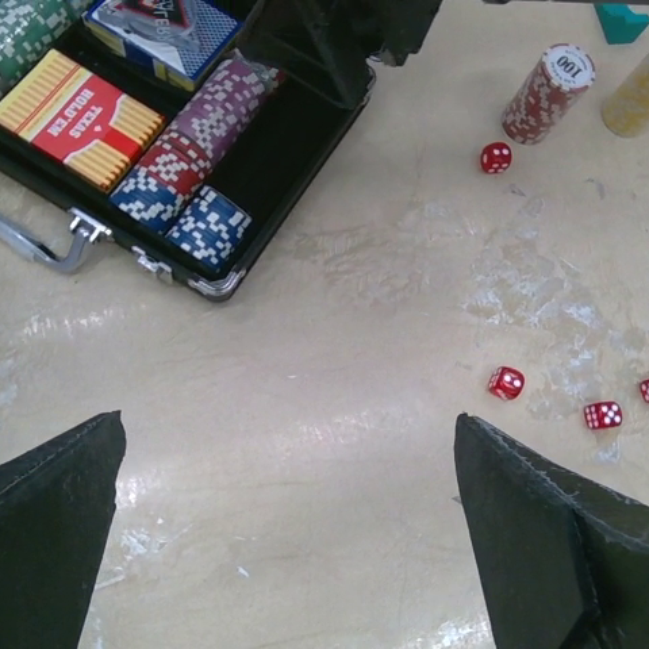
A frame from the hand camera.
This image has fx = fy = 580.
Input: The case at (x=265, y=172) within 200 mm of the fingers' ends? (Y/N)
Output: N
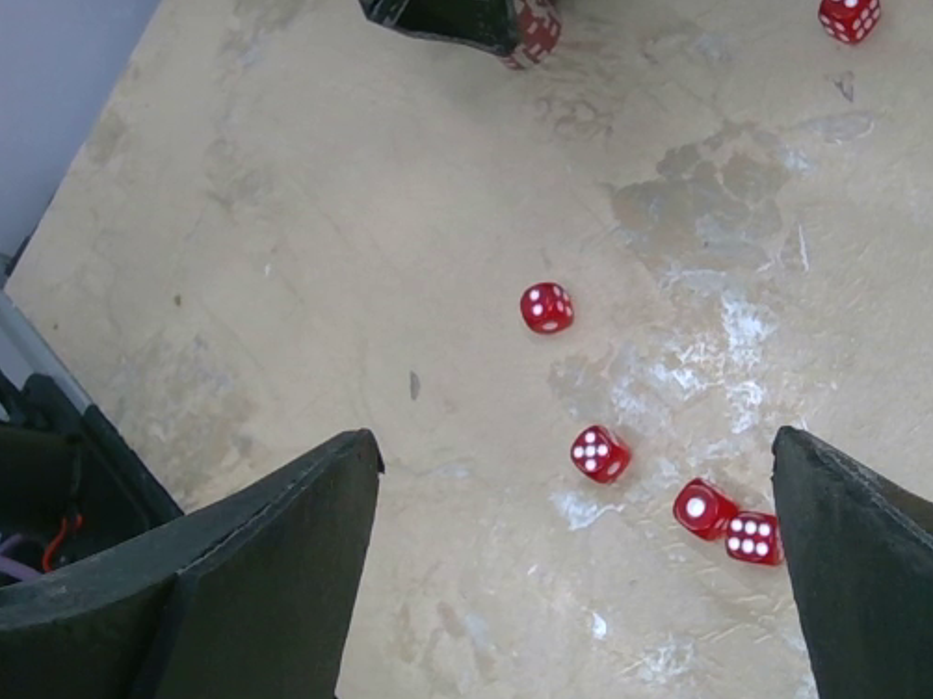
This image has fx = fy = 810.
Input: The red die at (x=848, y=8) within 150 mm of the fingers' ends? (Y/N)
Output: N
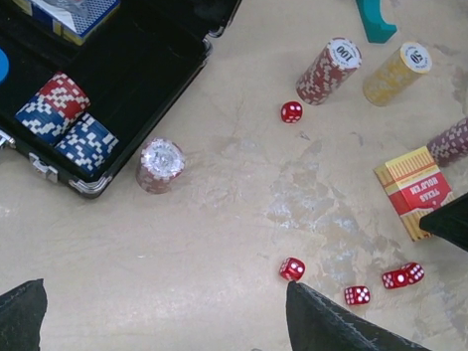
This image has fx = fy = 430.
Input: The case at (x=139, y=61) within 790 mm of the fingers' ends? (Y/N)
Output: Y
